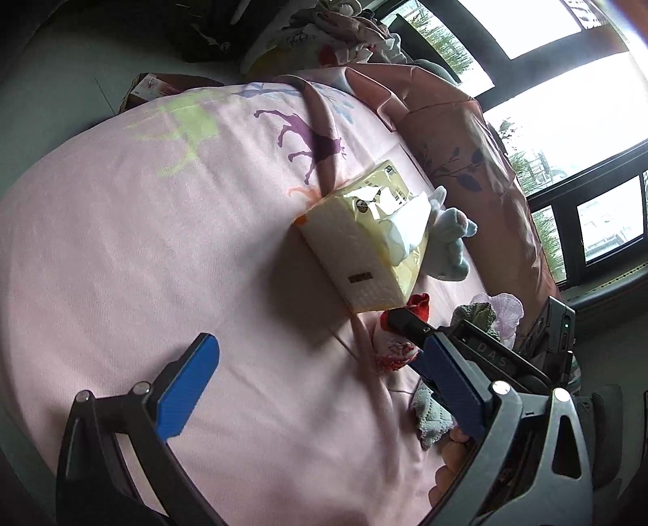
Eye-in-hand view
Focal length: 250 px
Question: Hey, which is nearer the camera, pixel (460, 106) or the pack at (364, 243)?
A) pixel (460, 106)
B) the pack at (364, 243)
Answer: B) the pack at (364, 243)

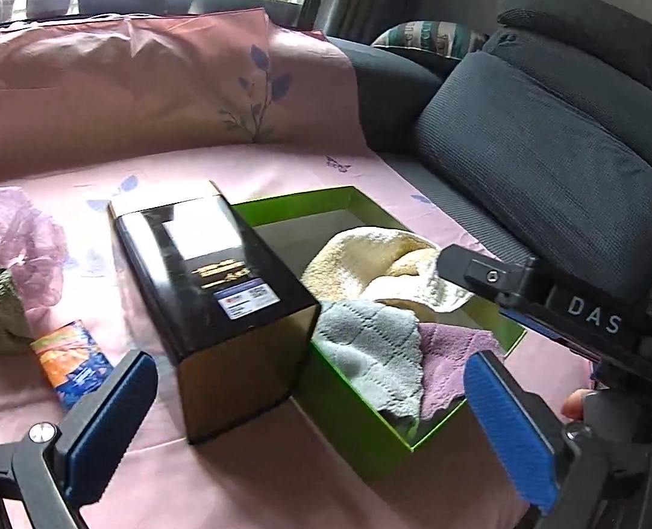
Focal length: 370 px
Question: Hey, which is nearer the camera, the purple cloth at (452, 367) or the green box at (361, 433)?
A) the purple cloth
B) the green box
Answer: B) the green box

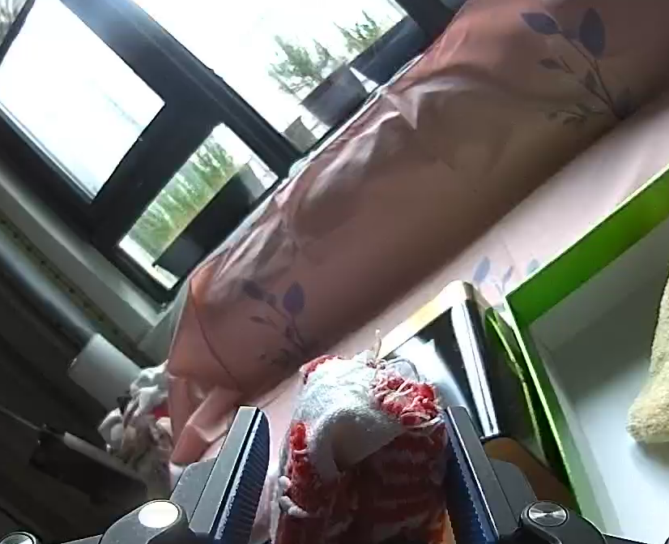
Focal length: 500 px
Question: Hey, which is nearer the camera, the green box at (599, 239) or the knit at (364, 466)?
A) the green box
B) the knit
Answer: B) the knit

